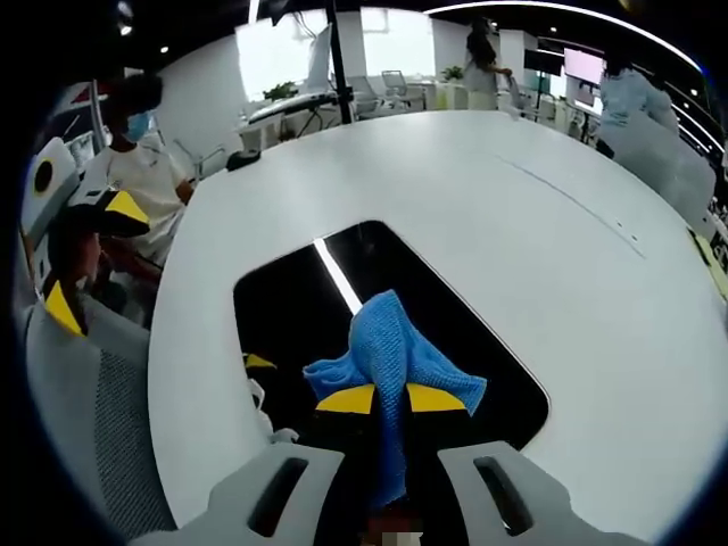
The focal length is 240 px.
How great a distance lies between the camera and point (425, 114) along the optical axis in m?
0.650

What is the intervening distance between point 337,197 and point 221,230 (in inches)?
6.83

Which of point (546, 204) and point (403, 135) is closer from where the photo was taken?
point (546, 204)

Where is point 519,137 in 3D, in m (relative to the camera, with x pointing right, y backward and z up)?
(0.382, -0.477, 0.381)

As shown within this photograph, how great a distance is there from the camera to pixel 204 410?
0.127 m

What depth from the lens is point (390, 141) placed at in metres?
0.440

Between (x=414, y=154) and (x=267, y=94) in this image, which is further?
(x=267, y=94)

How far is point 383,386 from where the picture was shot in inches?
4.18

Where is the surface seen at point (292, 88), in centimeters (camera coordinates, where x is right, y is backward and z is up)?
(-91.9, -188.6, 208.8)

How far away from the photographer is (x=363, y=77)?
86.72 inches

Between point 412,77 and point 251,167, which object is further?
point 412,77

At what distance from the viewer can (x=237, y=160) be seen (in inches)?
18.29

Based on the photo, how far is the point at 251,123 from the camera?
0.521 metres

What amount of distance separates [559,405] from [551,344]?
0.048 metres

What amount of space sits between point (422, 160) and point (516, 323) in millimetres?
301

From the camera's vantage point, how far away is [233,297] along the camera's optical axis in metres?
0.195

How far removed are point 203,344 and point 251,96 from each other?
3701 millimetres

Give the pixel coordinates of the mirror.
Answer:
(341, 279)
